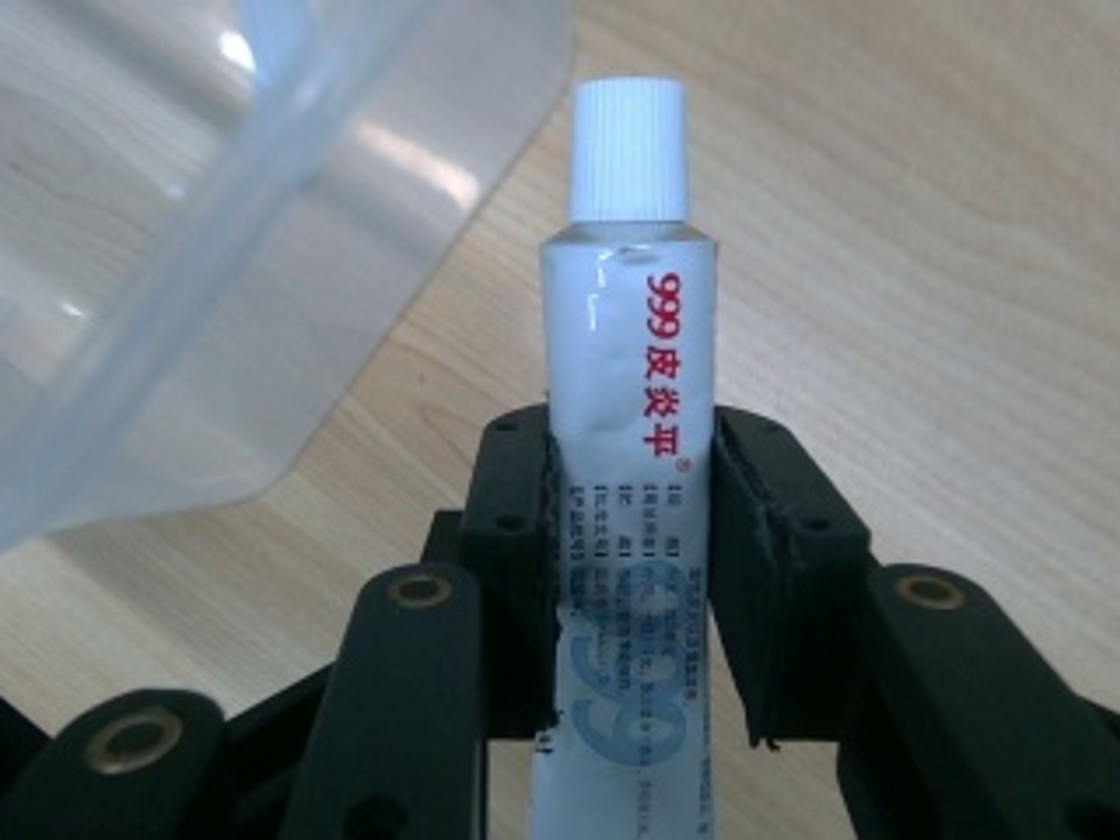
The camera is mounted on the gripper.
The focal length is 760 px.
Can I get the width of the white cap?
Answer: 1.4 cm
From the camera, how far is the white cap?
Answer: 9.2 cm
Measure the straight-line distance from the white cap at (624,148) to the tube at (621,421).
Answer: 3.3 cm
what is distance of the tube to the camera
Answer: 9.3 cm
